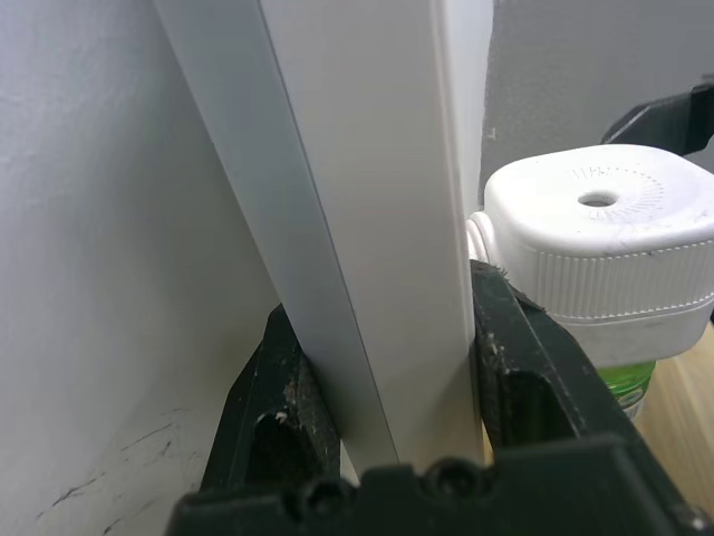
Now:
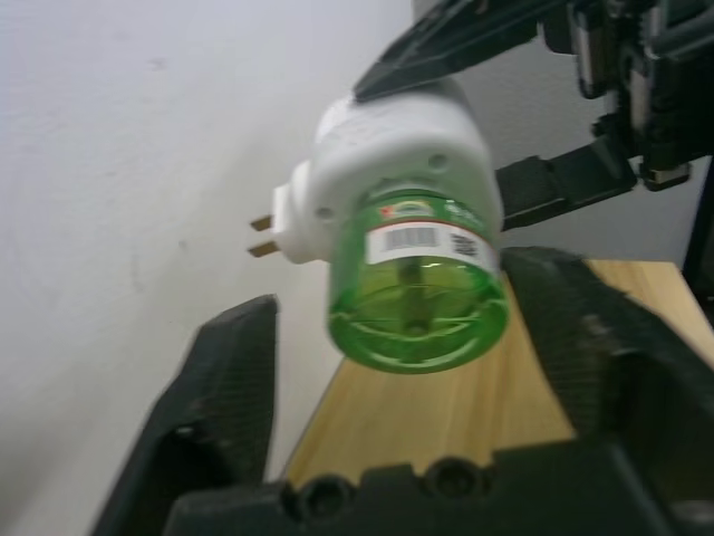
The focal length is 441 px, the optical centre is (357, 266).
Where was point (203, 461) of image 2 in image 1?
on the gripper
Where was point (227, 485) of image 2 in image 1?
on the gripper
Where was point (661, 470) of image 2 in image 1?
on the gripper
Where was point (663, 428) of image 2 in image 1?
on the gripper
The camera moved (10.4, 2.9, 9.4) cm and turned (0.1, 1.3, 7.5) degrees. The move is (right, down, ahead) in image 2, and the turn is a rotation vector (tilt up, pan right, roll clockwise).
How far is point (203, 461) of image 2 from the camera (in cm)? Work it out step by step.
Match in image 1: it moves with the camera, so can't triangulate
Depth by eye ≈ 6.8 cm
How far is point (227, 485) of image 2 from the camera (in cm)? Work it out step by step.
Match in image 1: it moves with the camera, so can't triangulate
Depth by eye ≈ 6.9 cm
